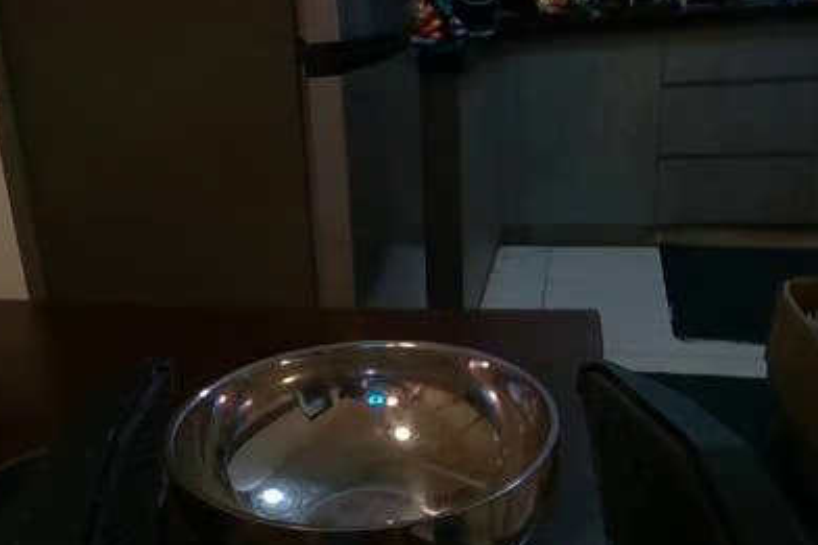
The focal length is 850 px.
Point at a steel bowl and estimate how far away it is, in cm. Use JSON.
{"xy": [372, 477], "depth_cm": 38.9}
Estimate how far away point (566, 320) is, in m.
0.626
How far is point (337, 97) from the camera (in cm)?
105.8
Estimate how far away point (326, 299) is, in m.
1.129
